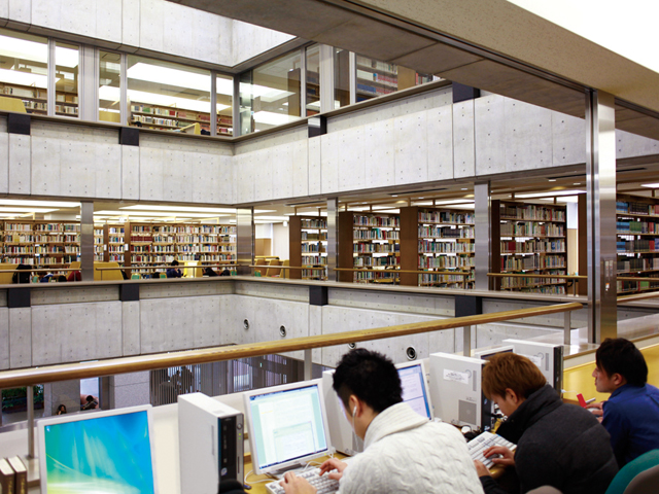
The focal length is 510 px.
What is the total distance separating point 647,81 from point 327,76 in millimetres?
6313

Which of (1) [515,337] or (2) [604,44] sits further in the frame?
(1) [515,337]

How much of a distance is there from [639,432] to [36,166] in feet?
31.9

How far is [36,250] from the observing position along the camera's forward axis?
505 inches

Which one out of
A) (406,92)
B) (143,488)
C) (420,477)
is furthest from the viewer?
(406,92)

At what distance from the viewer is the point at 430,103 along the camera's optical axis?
7.82m

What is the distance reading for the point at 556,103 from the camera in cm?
457

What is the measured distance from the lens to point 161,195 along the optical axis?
1042 cm

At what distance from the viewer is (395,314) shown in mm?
7957

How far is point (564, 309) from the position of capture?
4.25 meters

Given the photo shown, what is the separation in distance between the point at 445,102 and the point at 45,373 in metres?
6.93

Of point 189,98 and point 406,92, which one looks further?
point 189,98

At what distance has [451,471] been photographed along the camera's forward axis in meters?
1.46

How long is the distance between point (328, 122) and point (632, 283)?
5811 millimetres

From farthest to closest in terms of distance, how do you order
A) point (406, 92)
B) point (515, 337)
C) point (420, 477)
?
point (406, 92)
point (515, 337)
point (420, 477)

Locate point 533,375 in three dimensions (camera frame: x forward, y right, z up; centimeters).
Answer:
(208, 83, -52)

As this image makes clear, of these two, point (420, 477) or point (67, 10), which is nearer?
point (420, 477)

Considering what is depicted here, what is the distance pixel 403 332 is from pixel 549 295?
4012 millimetres

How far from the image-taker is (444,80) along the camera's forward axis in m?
7.34

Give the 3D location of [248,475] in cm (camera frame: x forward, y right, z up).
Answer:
(206, -32, -92)

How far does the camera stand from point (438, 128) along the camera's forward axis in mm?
7516

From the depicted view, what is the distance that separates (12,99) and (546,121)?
8.73 meters

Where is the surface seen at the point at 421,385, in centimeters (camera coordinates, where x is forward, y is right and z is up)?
(265, 48, -72)
